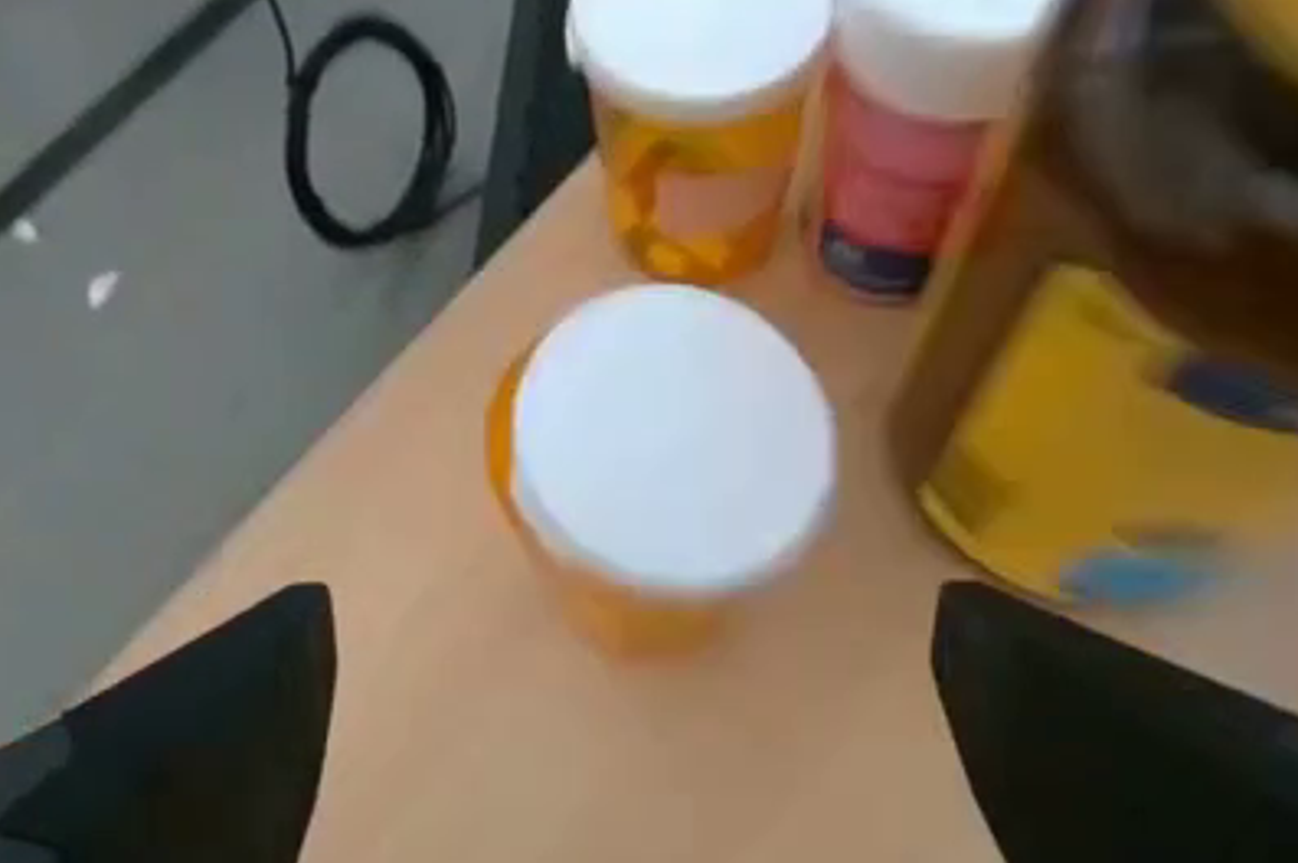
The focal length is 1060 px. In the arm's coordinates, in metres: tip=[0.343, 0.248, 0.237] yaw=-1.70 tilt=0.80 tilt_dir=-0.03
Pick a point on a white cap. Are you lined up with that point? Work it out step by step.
White cap: at (642, 491)
Where the gripper would land, going straight down: (655, 776)
Gap right in the image ≈ 0.001 m
Gap up in the image ≈ 0.026 m
Image right, in the arm's axes = (cos(yaw), sin(yaw)) = (cos(-1.70), sin(-1.70)) = (-0.129, -0.992)
Image up, in the arm's axes = (-sin(yaw), cos(yaw)) = (0.992, -0.129)
Move = gap right * image right + gap up * image up = 0.001 * (-0.129, -0.992) + 0.026 * (0.992, -0.129) = (0.026, -0.004) m
Goal = tip + move = (0.343, 0.248) + (0.026, -0.004) = (0.369, 0.244) m
Length of the move = sqrt(0.026^2 + (-0.004)^2) = 0.026 m
Lined up (within 0.02 m)? 0.026 >= 0.02, so no
